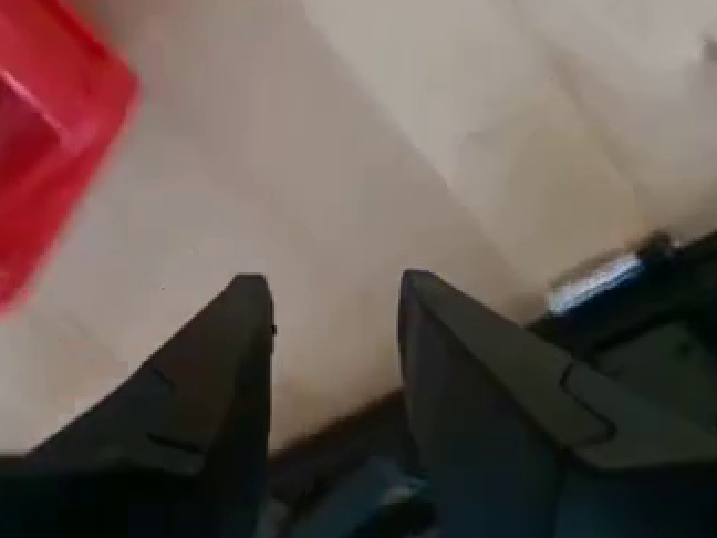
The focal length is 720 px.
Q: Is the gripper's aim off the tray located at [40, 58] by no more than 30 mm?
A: nope
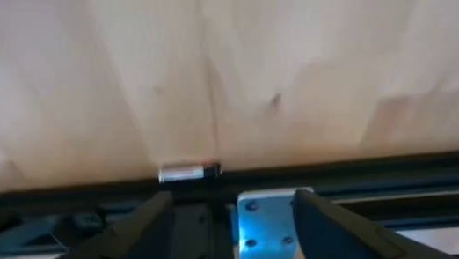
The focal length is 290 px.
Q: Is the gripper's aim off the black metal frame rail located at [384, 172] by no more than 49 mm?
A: nope
